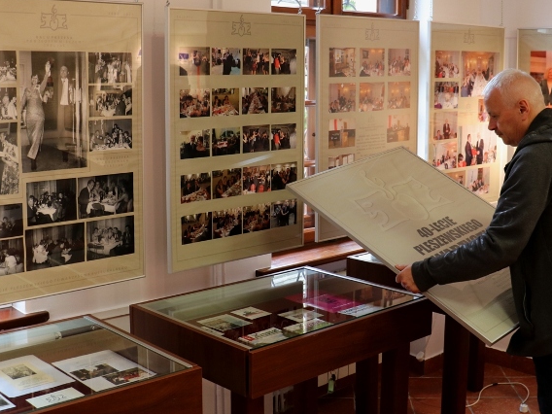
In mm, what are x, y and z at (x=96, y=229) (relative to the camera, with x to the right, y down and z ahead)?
(-779, 99, 3608)

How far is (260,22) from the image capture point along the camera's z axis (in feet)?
13.5

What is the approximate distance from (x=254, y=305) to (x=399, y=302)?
2.09 ft

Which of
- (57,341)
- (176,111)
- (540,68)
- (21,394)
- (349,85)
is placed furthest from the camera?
(540,68)

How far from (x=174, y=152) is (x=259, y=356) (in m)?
1.24

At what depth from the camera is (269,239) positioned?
434 centimetres

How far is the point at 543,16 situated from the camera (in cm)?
556

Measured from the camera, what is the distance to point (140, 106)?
3.70m

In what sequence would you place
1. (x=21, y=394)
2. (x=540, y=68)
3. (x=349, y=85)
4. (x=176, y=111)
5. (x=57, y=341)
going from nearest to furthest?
1. (x=21, y=394)
2. (x=57, y=341)
3. (x=176, y=111)
4. (x=349, y=85)
5. (x=540, y=68)

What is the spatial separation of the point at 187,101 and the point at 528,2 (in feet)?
9.43

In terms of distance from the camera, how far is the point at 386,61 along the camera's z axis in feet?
16.2

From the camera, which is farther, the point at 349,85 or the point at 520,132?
the point at 349,85

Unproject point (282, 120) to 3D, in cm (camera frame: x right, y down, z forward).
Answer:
(3, -44, 429)

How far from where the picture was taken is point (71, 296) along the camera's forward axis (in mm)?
3775

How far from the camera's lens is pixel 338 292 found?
12.6 feet

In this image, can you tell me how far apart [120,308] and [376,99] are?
197 cm

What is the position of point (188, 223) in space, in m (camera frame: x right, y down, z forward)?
(-0.42, 0.08, 3.97)

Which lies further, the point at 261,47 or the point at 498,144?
the point at 498,144

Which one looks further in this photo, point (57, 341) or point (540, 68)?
point (540, 68)

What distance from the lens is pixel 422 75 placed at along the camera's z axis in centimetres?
531

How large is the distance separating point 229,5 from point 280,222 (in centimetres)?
113

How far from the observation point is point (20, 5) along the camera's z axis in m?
3.24

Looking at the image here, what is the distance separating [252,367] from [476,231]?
53.9 inches
